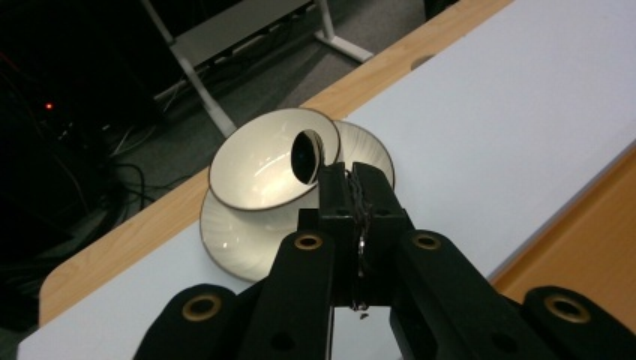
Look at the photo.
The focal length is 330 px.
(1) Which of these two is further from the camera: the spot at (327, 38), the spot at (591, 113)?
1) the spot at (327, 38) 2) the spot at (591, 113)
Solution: 1
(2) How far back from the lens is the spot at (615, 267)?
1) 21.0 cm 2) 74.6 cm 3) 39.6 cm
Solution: 1
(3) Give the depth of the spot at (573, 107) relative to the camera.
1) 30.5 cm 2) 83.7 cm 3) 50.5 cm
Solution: 1
